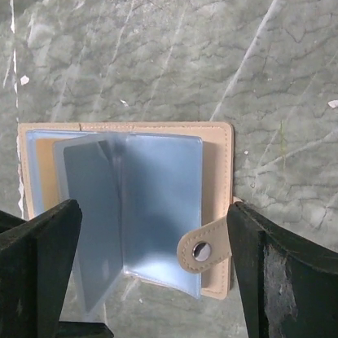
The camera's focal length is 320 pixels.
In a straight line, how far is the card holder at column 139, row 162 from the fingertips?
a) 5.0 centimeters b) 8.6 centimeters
a
